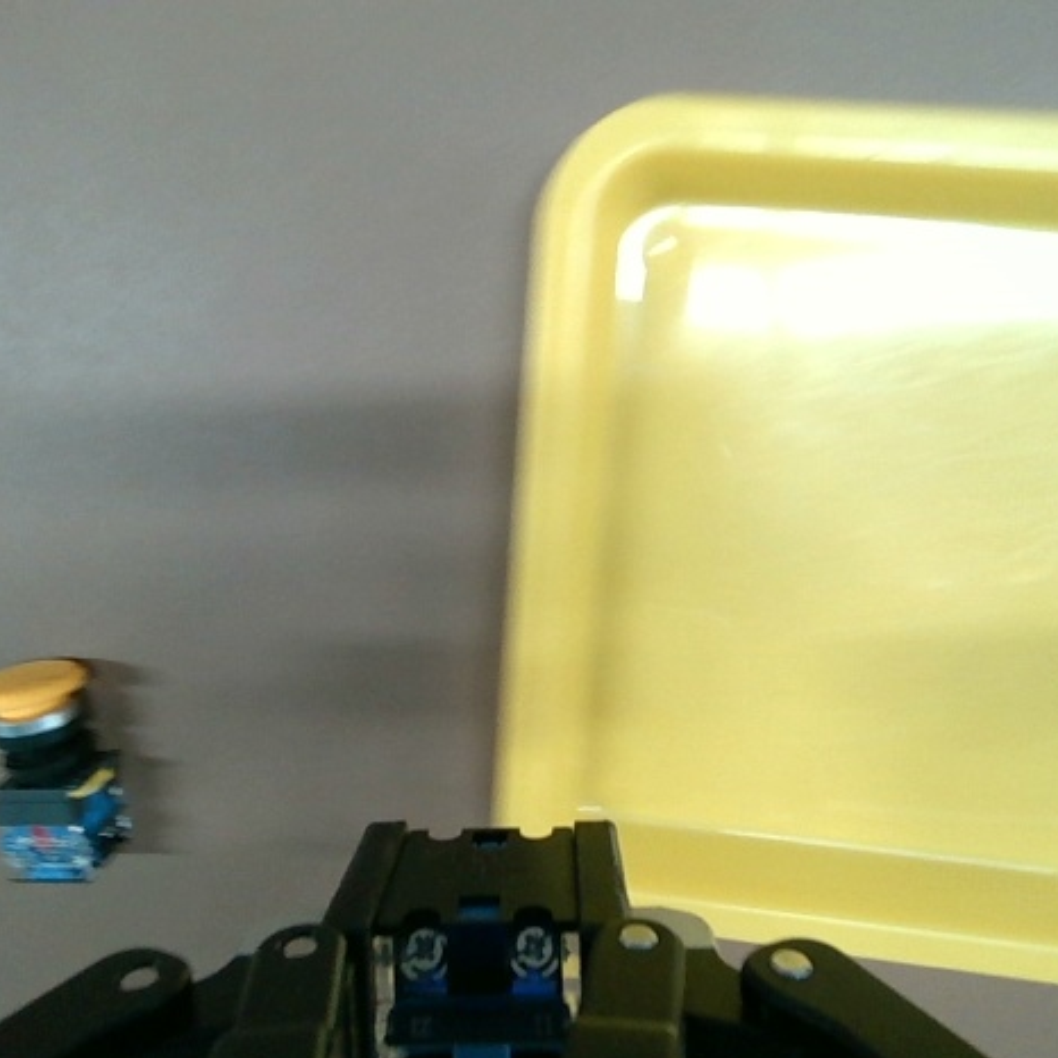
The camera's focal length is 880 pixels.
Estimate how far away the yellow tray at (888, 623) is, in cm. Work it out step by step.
Actual span ≈ 26.2 cm
Edge pixels: (880, 954), (921, 112)
Apparent span = √((921 - 880)² + (954 - 112)²) = 843 px
Distance from the camera = focal length × actual span / apparent span = 880 × 26.2 / 843 = 27.3 cm
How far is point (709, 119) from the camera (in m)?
0.246
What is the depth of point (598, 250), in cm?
26.2
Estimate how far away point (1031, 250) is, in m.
0.267
